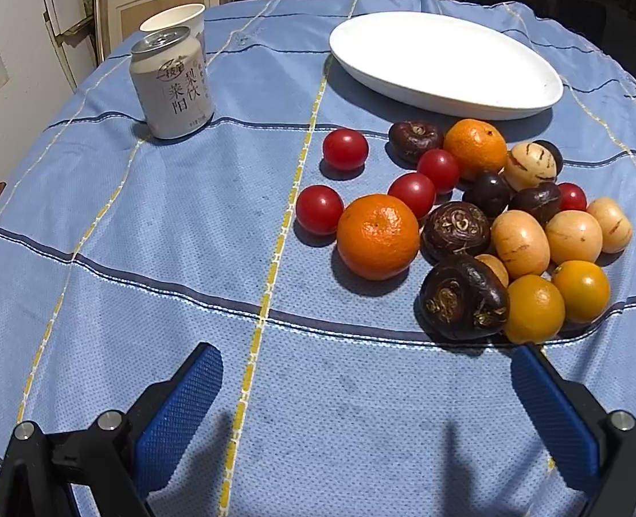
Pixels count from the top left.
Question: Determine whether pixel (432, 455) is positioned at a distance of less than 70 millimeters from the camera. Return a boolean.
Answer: False

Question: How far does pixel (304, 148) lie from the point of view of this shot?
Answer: 264 millimeters.

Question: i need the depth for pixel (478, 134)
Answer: 209 millimeters.

